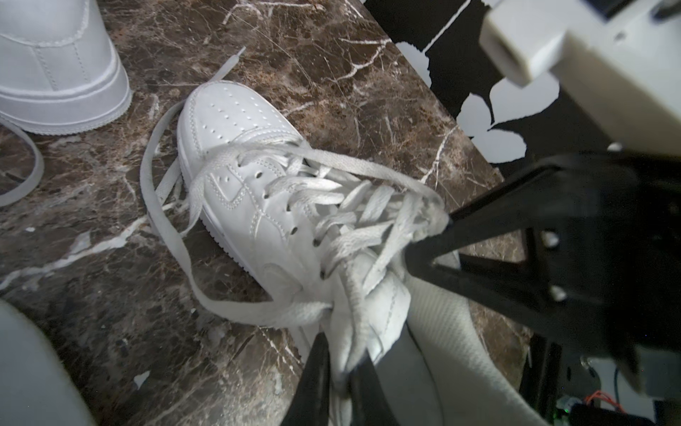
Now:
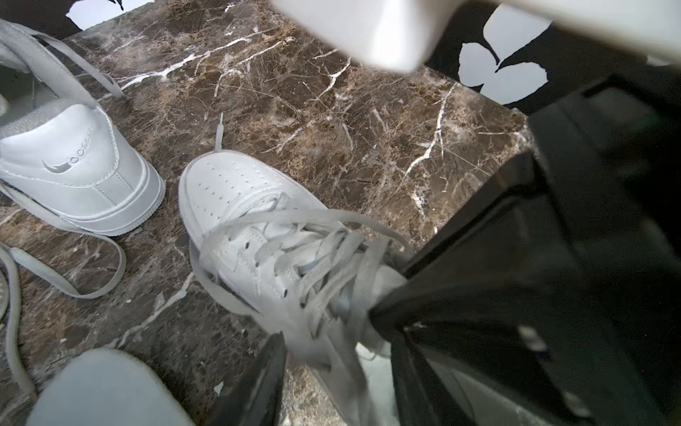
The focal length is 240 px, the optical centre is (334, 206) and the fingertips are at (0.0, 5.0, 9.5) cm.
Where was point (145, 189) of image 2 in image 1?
[107, 88]
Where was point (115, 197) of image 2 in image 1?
[59, 78]
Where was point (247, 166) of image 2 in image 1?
[267, 108]
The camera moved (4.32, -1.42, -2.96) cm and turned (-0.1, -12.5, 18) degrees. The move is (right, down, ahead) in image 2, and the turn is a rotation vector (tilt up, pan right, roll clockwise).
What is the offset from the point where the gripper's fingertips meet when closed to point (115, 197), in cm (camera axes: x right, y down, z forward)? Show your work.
Same point in image 1: (59, 78)
Lens distortion: small, but non-square pixels can throw off triangulation
Depth by eye ≈ 18.9 cm
Right of the camera = (x - centre x) × depth / focal length = (115 - 334) × 18.9 / 240 = -17.2 cm
Down from the camera = (y - centre y) × depth / focal length = (197 - 206) × 18.9 / 240 = -0.7 cm
Offset = (right, down, depth) - fingertips = (-17.2, -0.7, 18.9) - (0.0, 5.0, 9.5) = (-17.2, -5.7, 9.4) cm
Between the fingers? no
